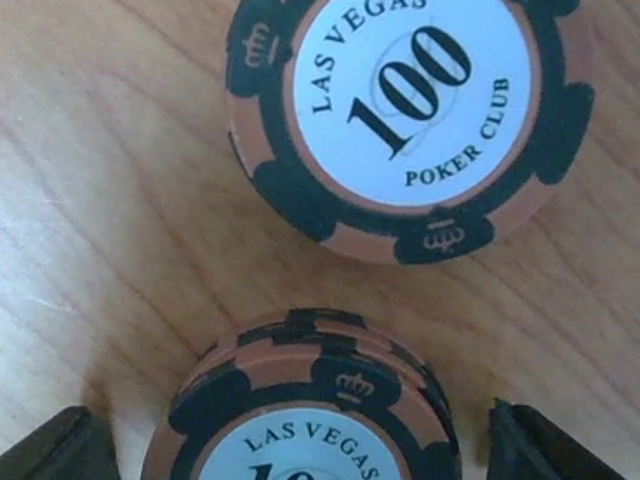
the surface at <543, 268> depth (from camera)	0.09 m
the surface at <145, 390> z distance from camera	0.10 m
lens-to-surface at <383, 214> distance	0.08 m
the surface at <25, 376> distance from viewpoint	0.09 m
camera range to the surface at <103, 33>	0.08 m
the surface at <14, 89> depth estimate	0.08 m
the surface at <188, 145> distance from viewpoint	0.09 m
